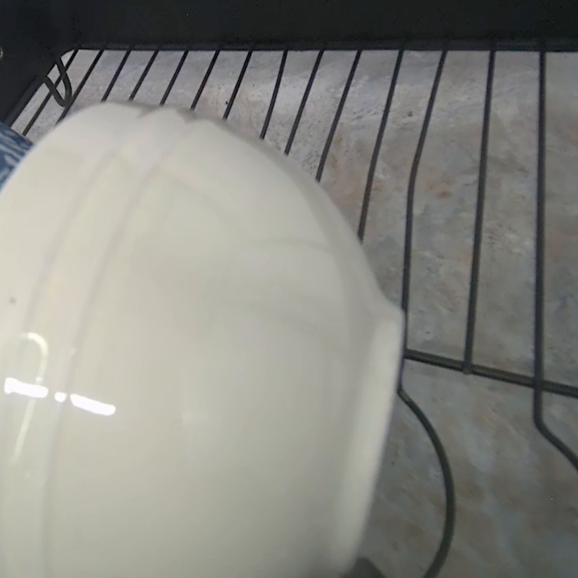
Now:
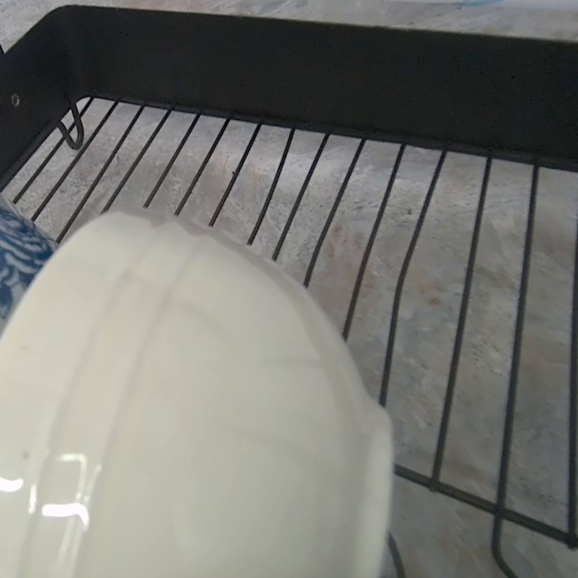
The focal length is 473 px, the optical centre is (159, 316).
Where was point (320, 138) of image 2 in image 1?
[314, 56]
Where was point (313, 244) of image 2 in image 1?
[316, 158]
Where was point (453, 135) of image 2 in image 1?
[451, 31]
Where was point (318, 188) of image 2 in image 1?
[315, 105]
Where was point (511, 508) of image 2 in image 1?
[544, 377]
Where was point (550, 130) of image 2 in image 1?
[550, 3]
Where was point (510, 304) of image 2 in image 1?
[522, 186]
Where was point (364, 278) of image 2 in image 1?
[371, 182]
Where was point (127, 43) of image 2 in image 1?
out of view
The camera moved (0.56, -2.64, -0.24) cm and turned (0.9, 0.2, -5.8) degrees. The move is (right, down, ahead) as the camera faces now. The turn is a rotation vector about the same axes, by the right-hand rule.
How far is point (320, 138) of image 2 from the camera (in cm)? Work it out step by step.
In image 1: (314, 56)
Lens distortion: small, but non-square pixels can throw off triangulation
Depth ≈ 26.4 cm
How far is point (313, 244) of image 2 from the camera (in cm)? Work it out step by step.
In image 1: (316, 158)
Lens distortion: small, but non-square pixels can throw off triangulation
Depth ≈ 22.6 cm
